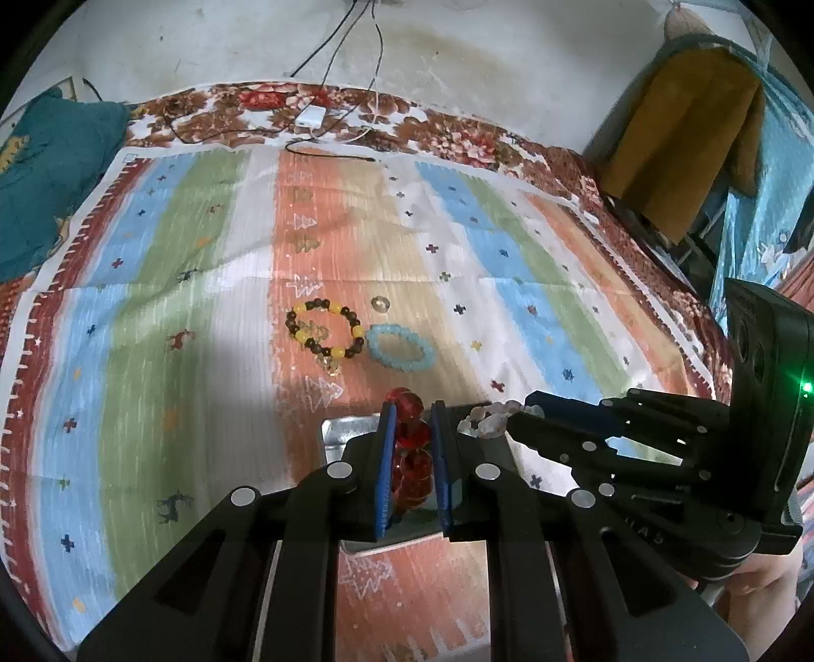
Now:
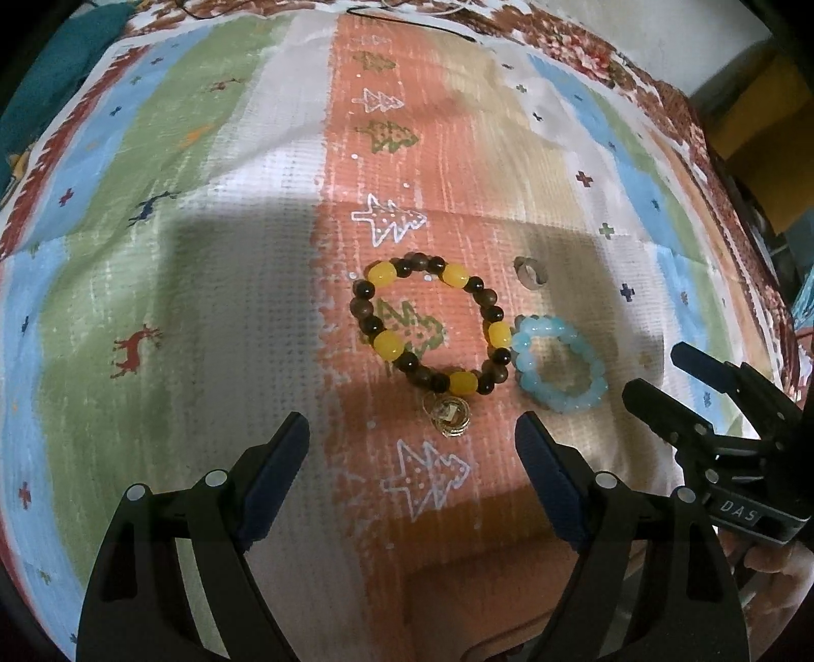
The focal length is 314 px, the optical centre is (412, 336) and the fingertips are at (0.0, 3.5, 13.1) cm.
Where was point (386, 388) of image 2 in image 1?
[300, 354]
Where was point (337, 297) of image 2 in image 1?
[279, 318]
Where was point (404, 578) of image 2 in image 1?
[308, 444]
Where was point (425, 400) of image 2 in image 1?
[319, 360]
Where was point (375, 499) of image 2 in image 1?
[293, 400]
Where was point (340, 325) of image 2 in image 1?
[280, 330]
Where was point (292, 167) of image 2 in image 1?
[257, 262]
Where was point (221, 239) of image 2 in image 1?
[224, 294]
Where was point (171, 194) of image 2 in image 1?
[198, 270]
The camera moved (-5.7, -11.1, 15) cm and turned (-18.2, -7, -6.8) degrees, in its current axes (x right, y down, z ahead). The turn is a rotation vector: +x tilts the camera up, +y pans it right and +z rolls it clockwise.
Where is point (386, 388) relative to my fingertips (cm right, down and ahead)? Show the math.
In image 1: (300, 354)
Lens distortion: small
Without the rotation = (300, 354) rotated by (18.2, 7, 6.8) degrees = (343, 242)
Parallax in y = 242 - 388 = -146 px
Pixels from centre = 242 - 336 = -94 px
Depth = (focal length · move down - pixels from centre · move ahead) / parallax = (314 · (-11.1) - (-94) · 15) / (-146) = (-3485.4 - (-1410)) / (-146) = -2075.4 / (-146) = 14.2 cm
Right of the camera = (x - centre x) · depth / focal length = (386 - 412) · 14.2 / 314 = -1.2 cm
Down from the camera = (y - centre y) · depth / focal length = (388 - 336) · 14.2 / 314 = 2.4 cm
Offset = (right, down, depth) - fingertips = (-1.2, 2.4, 14.2) - (0.0, 3.5, 13.1) = (-1.2, -1.1, 1.1) cm
Between the fingers? maybe
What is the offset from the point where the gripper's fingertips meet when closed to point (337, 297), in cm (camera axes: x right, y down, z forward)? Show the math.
In image 1: (279, 318)
Lens distortion: small
Without the rotation = (279, 318) rotated by (18.2, 7, 6.8) degrees = (323, 201)
Parallax in y = 201 - 297 = -96 px
Pixels from centre = 201 - 336 = -135 px
Depth = (focal length · move down - pixels from centre · move ahead) / parallax = (314 · (-11.1) - (-135) · 15) / (-96) = (-3485.4 - (-2025)) / (-96) = -1460.4 / (-96) = 15.2 cm
Right of the camera ≈ -3.8 cm
Down from the camera ≈ -2.0 cm
Offset = (right, down, depth) - fingertips = (-3.8, -2.0, 15.2) - (0.0, 3.5, 13.1) = (-3.8, -5.5, 2.1) cm
Between the fingers? no
